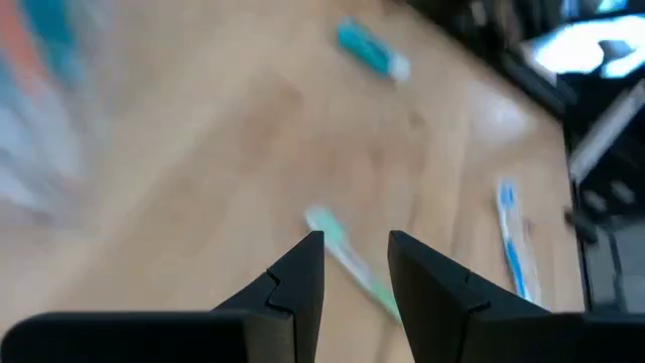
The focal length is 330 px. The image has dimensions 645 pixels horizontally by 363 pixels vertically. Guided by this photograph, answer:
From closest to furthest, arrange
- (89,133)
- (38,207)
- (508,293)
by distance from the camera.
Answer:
(508,293), (38,207), (89,133)

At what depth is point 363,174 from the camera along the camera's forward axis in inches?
11.88

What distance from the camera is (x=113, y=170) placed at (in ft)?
0.687

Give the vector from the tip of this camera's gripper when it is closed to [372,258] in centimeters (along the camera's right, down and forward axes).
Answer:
(2.8, 4.1, 15.4)

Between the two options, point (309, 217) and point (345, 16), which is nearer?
point (309, 217)

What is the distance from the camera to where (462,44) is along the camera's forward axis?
1.640ft

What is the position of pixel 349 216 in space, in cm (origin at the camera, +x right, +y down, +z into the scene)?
(2.0, 2.6, 27.3)

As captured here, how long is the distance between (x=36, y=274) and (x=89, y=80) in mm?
137

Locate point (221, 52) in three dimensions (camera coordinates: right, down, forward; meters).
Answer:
(-0.094, -0.119, 0.294)

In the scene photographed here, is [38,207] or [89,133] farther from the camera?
[89,133]

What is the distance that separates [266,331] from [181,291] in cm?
17.7

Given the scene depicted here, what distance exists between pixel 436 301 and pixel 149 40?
296 millimetres

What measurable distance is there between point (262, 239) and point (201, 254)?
1.67 inches

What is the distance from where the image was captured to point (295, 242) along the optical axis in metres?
0.242

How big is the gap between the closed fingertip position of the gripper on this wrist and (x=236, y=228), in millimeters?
139

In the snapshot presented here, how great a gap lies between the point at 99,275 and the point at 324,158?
0.182 metres

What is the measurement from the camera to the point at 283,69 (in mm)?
320

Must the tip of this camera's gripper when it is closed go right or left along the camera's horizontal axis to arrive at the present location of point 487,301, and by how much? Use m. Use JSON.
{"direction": "right", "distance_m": 0.020}

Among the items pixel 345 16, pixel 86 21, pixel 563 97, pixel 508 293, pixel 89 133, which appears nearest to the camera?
pixel 508 293

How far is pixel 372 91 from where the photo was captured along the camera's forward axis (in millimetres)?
365

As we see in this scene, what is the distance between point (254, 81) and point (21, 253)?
20.5 cm

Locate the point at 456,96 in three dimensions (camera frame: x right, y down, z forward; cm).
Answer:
(17.7, -11.9, 44.0)

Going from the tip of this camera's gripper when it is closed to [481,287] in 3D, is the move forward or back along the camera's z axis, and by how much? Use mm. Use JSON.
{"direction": "back", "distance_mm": 43}

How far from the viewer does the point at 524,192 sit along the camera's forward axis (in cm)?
40.4

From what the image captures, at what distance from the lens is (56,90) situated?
21.7 cm

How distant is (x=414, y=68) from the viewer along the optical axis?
426 mm
